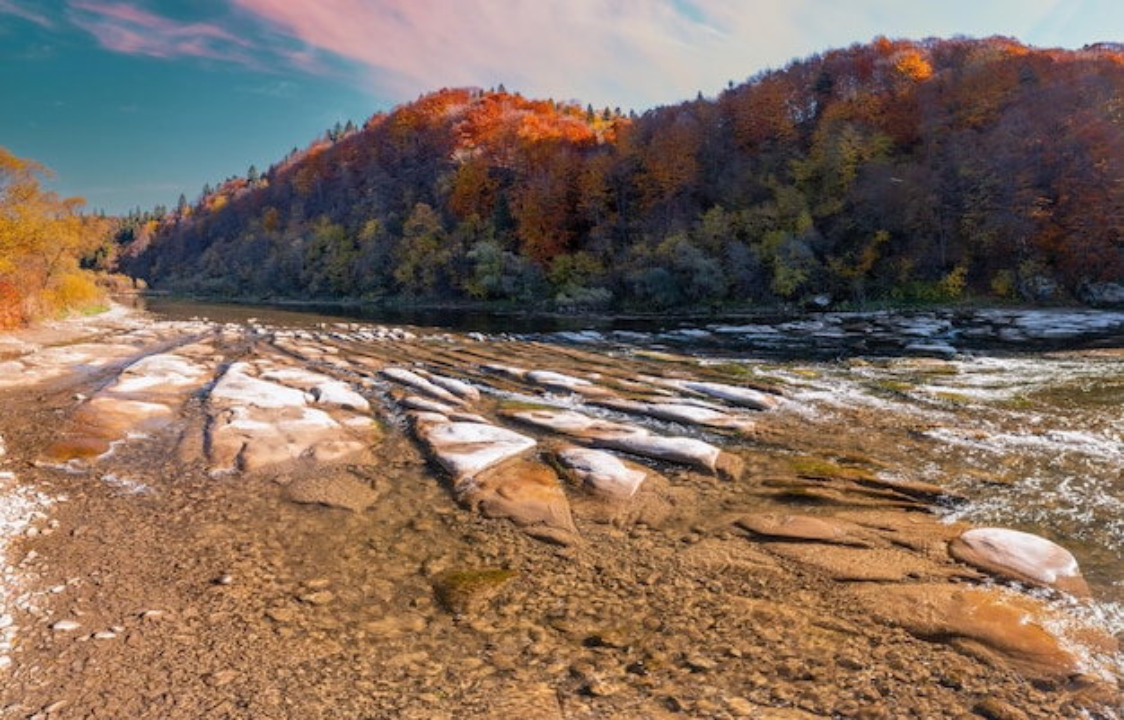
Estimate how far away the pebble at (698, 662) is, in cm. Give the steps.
Endpoints: (684, 656), (715, 669)
True span ≈ 25.1 cm
Apparent span = √((715 - 684)² + (669 - 656)²) = 34 px
Focal length ≈ 560 px
Depth = focal length × true span / apparent span = 560 × 25.1 / 34 = 413.4 cm
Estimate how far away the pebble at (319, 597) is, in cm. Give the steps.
Endpoints: (300, 600), (334, 595)
True span ≈ 31.3 cm
Apparent span = √((334 - 300)² + (600 - 595)²) = 34 px
Depth = focal length × true span / apparent span = 560 × 31.3 / 34 = 515.5 cm
